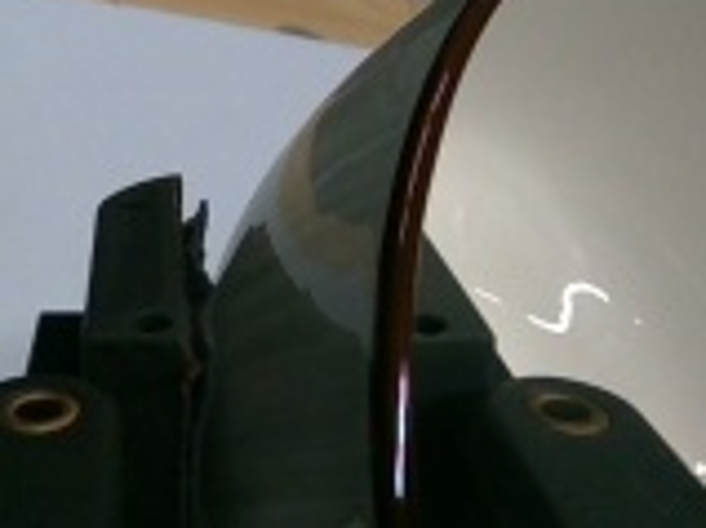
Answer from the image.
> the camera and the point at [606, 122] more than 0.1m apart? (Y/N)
Y
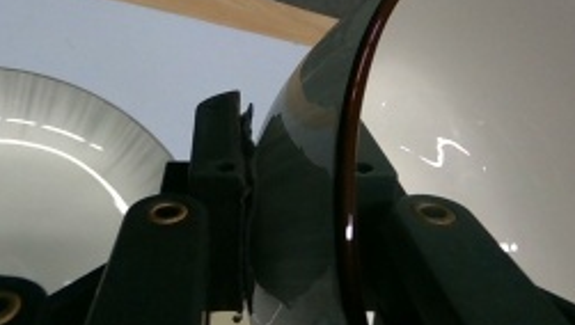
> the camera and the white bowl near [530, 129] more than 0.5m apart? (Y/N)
N
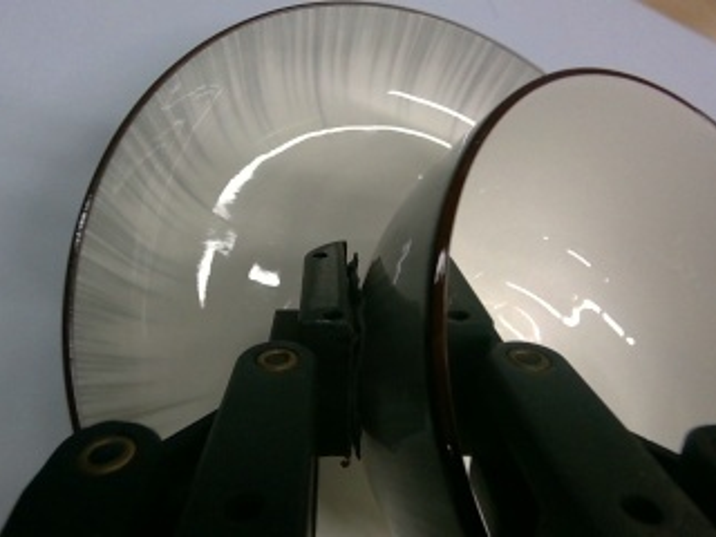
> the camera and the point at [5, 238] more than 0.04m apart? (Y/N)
Y
